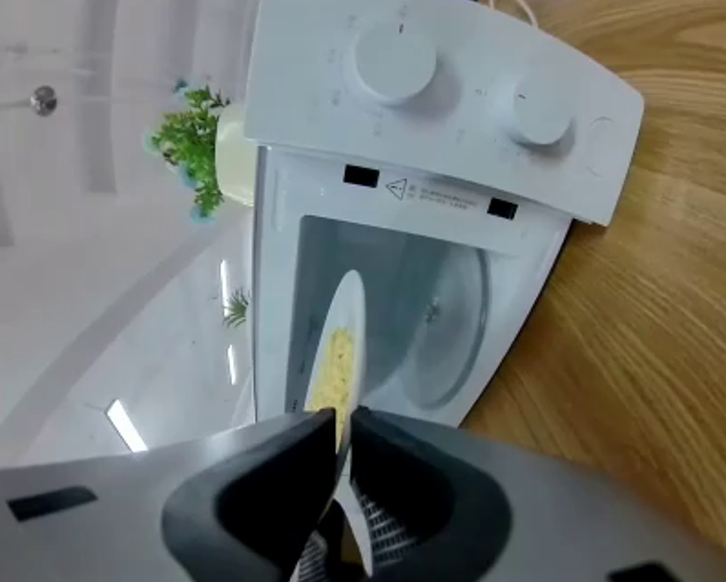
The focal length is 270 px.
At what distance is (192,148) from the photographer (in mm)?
251

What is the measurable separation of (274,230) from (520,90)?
6.76 inches

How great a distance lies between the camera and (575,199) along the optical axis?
5.68 inches

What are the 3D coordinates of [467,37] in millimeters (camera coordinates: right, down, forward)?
(52, -120, 98)

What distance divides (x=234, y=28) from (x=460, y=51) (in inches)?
229.79

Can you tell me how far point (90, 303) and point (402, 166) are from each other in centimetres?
187.2

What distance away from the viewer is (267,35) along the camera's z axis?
95 millimetres

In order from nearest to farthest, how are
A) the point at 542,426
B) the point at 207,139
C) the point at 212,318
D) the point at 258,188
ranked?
the point at 258,188 → the point at 542,426 → the point at 207,139 → the point at 212,318

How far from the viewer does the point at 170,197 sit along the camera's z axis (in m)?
2.702

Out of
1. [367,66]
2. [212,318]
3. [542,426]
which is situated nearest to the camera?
[367,66]

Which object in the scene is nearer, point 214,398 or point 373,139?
point 373,139

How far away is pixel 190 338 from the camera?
429.4cm

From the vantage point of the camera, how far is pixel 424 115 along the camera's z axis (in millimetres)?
120

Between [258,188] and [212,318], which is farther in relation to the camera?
[212,318]

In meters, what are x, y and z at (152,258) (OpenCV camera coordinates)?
(-1.530, -0.224, 1.679)

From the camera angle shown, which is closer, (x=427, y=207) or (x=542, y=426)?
(x=427, y=207)

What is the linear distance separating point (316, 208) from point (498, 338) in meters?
0.194

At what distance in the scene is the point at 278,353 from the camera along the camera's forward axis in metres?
0.239

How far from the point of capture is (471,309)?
27.1 cm

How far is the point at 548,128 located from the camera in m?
0.119

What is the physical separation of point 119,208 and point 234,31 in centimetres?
381.6

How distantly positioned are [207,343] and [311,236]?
220.24 inches

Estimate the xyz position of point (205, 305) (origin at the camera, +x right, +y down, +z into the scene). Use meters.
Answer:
(-2.890, 0.295, 4.605)
